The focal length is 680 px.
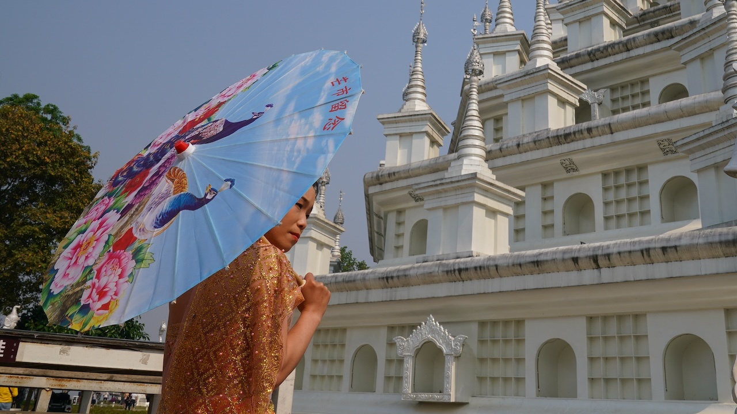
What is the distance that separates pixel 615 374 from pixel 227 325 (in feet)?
29.3

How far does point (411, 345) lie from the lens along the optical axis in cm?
1243

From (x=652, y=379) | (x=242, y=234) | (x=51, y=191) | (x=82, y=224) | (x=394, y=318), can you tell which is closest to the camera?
(x=242, y=234)

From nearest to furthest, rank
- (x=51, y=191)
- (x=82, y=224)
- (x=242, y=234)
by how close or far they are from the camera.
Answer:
(x=242, y=234) < (x=82, y=224) < (x=51, y=191)

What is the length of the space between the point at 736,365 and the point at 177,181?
6.01 m

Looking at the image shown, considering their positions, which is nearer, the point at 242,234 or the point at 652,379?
the point at 242,234

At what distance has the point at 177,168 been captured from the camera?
3.76 meters

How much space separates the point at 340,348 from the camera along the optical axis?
1435 centimetres

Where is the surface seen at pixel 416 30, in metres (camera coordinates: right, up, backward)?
(1.40, 5.15, -19.84)

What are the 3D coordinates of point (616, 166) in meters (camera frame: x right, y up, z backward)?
(5.40, 0.88, -14.84)

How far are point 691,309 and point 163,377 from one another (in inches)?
347

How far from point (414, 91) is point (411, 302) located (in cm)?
804

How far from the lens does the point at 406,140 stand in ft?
60.4

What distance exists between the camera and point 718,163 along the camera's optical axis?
39.0 ft

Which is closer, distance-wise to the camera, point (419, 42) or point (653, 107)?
point (653, 107)

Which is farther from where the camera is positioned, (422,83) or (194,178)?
(422,83)

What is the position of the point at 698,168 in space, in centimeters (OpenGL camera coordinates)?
(595, 70, -1230)

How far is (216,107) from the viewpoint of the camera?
428 centimetres

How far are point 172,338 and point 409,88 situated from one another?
1619 centimetres

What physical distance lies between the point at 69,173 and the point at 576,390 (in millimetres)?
20189

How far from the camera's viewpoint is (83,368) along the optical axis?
1753 cm

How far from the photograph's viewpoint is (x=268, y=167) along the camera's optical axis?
349 centimetres

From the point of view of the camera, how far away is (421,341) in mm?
12336
